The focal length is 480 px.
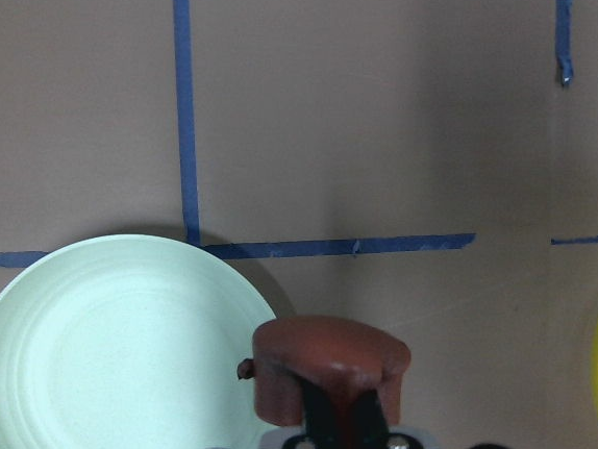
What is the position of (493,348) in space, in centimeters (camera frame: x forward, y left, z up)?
(33.2, -13.5, -8.6)

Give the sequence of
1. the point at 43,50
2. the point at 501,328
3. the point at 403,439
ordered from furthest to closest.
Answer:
1. the point at 501,328
2. the point at 43,50
3. the point at 403,439

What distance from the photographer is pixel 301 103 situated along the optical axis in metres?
0.315

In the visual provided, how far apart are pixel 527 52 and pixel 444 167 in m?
0.093

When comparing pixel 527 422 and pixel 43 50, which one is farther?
pixel 527 422

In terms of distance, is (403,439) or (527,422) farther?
(527,422)

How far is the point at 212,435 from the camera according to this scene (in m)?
0.322

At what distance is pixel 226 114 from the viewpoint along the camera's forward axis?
0.312 m

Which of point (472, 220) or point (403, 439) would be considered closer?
point (403, 439)

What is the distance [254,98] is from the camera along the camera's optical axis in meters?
0.313

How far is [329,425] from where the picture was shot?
5.00 inches

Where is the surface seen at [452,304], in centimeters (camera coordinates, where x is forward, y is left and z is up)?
(32.8, -10.5, -5.5)

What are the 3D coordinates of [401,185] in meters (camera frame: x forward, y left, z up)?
(0.321, -0.068, 0.026)

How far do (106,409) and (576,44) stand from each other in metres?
0.396

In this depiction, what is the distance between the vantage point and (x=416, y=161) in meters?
0.320

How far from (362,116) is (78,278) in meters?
0.212

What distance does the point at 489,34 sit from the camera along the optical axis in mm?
316

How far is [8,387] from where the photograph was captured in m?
0.310

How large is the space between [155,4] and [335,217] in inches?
6.99

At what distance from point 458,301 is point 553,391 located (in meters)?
0.097

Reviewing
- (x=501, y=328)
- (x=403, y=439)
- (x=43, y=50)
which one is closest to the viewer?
(x=403, y=439)

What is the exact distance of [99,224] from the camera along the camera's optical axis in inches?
12.40

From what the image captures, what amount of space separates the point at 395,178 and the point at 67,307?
0.757 ft
